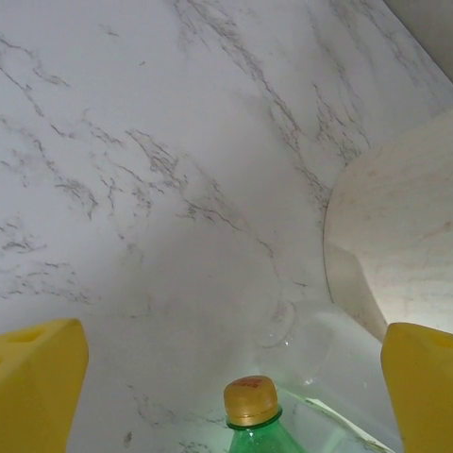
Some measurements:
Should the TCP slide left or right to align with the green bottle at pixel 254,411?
right
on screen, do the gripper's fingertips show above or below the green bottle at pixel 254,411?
Above.
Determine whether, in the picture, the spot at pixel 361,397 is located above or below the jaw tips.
Below.
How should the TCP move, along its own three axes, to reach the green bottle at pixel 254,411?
Right by 1.1 cm, down by 11.2 cm, forward by 5.5 cm.
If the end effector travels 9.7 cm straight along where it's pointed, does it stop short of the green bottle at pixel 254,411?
No.
